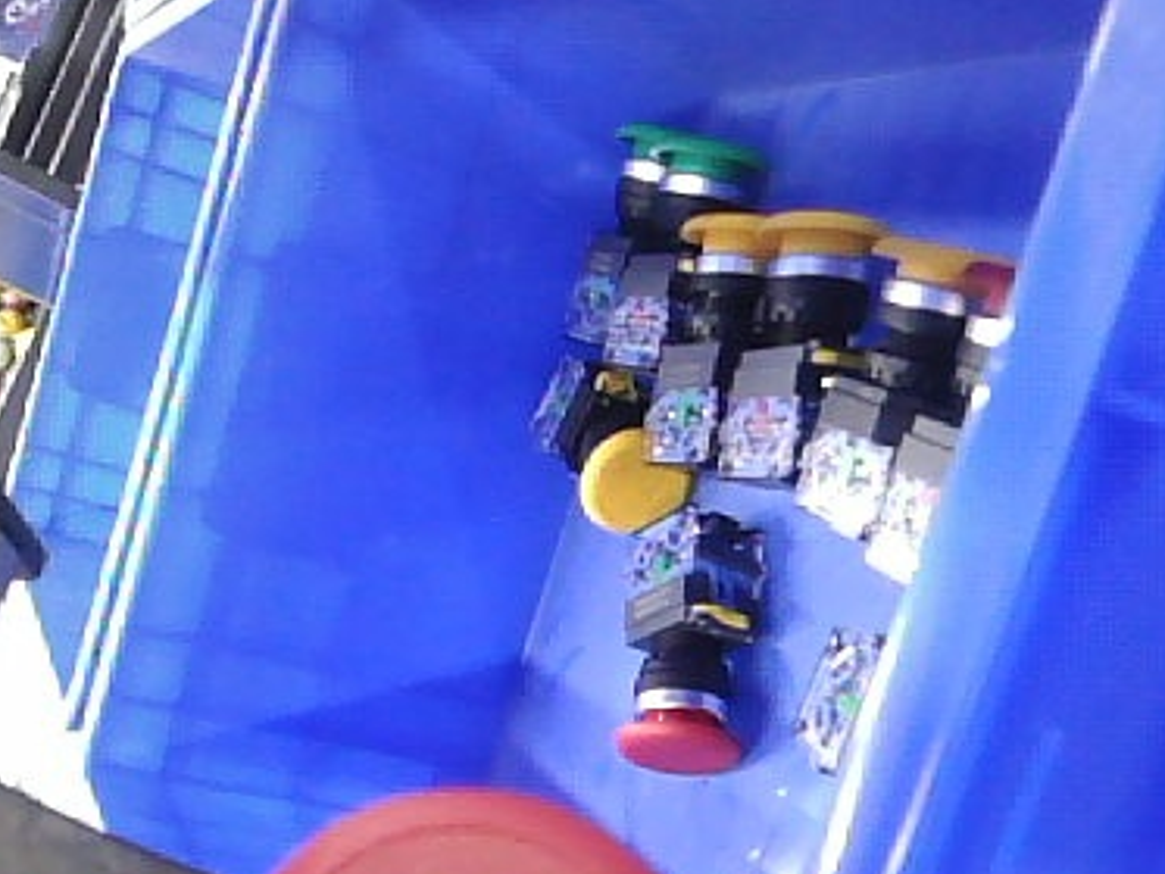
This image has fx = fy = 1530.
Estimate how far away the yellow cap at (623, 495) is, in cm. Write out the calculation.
Actual size ≈ 2.7 cm
Edge pixels: (599, 526), (651, 463)
Size in pixels = √((651 − 599)² + (526 − 463)²) = 82 px
Depth = focal length × actual size ÷ size in pixels = 1530 × 2.7 ÷ 82 = 50.4 cm
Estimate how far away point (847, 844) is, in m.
0.176
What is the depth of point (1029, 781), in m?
0.168
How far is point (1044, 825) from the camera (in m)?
0.170
